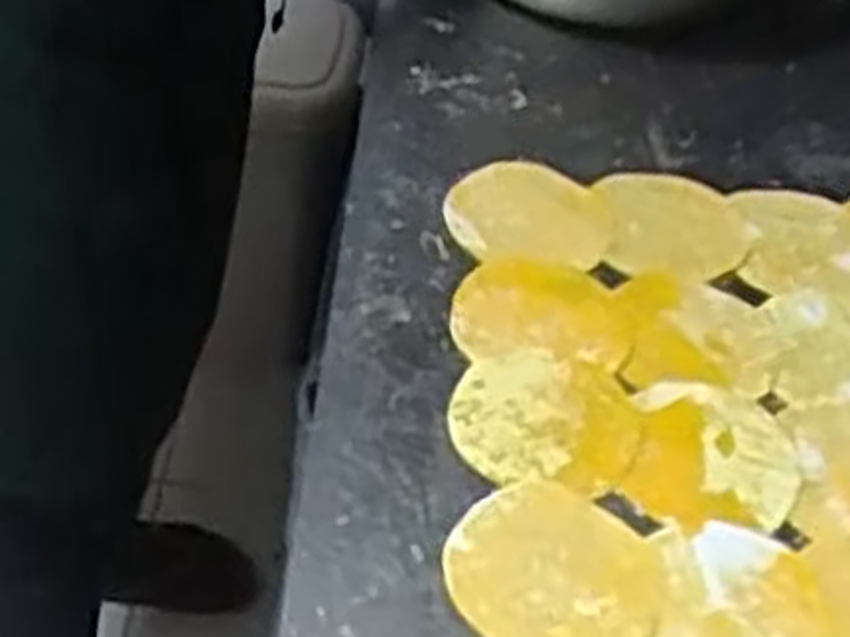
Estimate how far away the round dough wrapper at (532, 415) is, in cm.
62.8
